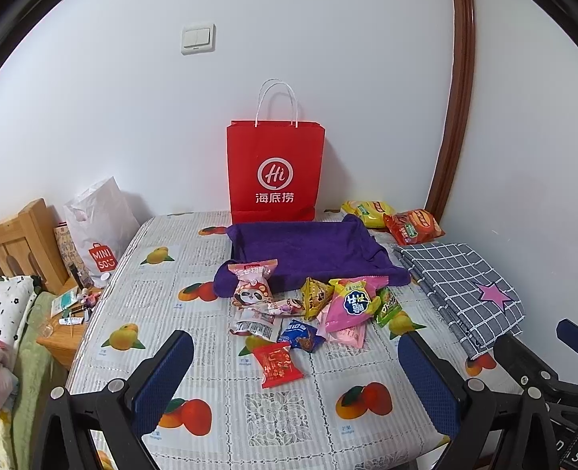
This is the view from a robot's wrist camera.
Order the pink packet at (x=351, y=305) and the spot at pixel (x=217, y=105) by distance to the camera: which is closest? The pink packet at (x=351, y=305)
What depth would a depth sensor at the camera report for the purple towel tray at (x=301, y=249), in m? 0.573 m
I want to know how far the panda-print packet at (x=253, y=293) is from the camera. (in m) 0.388 m
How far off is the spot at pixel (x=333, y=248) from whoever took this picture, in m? 0.583 m
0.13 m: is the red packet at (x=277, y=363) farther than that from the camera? Yes
